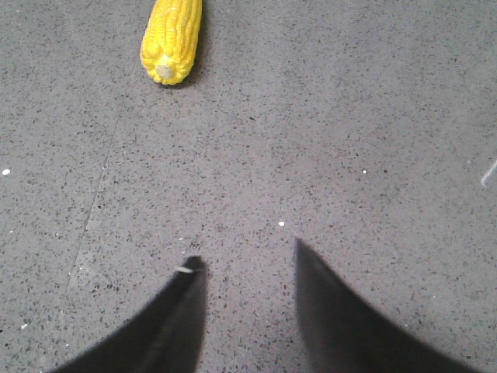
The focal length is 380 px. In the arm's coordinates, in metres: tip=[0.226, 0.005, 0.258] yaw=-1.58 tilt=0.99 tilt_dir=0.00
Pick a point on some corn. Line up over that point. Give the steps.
Corn: pixel (172, 33)
Going straight down, the gripper lands at: (261, 372)
Offset right in the picture ≈ -0.072 m
Offset up in the picture ≈ 0.272 m
Picture right, in the arm's axes = (cos(yaw), sin(yaw)) = (cos(-1.58), sin(-1.58)) = (-0.009, -1.000)
Picture up, in the arm's axes = (-sin(yaw), cos(yaw)) = (1.000, -0.009)
Move = offset right × picture right + offset up × picture up = -0.072 × (-0.009, -1.000) + 0.272 × (1.000, -0.009) = (0.273, 0.070) m
New position = tip + move = (0.226, 0.005) + (0.273, 0.070) = (0.499, 0.075) m
Length of the move = √(0.273² + 0.070²) = 0.282 m
Lined up before the move (within 0.02 m)? 0.282 ≥ 0.02, so no
